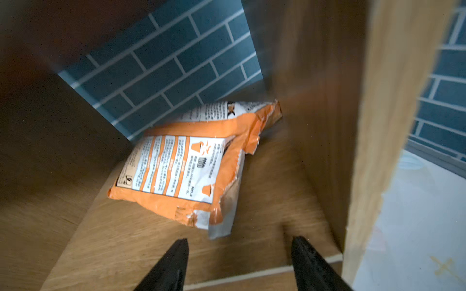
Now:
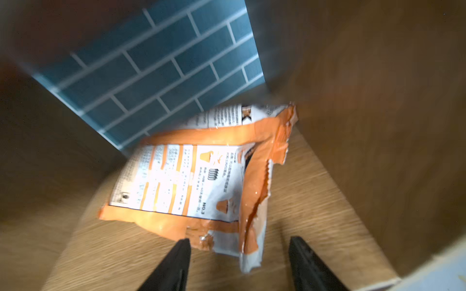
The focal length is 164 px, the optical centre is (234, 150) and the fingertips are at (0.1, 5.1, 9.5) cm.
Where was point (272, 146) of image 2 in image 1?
[246, 138]
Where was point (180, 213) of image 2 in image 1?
[172, 194]
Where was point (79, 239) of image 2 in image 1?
[93, 214]
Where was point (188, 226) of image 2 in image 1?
[178, 206]
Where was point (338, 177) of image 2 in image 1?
[310, 169]
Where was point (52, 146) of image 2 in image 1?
[74, 134]
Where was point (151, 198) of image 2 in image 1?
[149, 181]
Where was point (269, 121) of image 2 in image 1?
[247, 116]
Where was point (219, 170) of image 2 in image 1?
[207, 159]
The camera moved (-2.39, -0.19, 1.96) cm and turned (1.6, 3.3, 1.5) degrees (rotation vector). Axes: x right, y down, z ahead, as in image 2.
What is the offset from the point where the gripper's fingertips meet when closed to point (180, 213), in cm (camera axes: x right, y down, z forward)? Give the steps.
In image 1: (172, 194)
Lens distortion: small
Without the rotation = (172, 194) rotated by (-1.6, -3.3, -1.5) degrees = (162, 202)
Disparity in x = 162 - 180 = -18 px
Pixels from centre = 162 - 234 = -72 px
Depth = (focal length · move right - pixels from centre · move ahead) / disparity = (164 · (-2.39) - (-72) · 1.96) / (-18) = (-391.96 - (-141.12)) / (-18) = -250.84 / (-18) = 13.9 cm
Right of the camera ≈ -4.6 cm
Down from the camera ≈ 5.0 cm
From the fingertips = (right, down, depth) - fingertips = (-4.6, 5.0, 13.9) - (0.1, 5.1, 9.5) = (-4.7, -0.1, 4.4) cm
Between the fingers? no
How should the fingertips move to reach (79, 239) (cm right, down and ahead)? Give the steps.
In image 1: (93, 214)
Lens distortion: small, but non-square pixels can throw off triangulation
Depth ≈ 19.4 cm
Right of the camera ≈ -18.5 cm
Down from the camera ≈ 9.9 cm
From the fingertips = (right, down, depth) - fingertips = (-18.5, 9.9, 19.4) - (0.1, 5.1, 9.5) = (-18.6, 4.8, 9.9) cm
Between the fingers? no
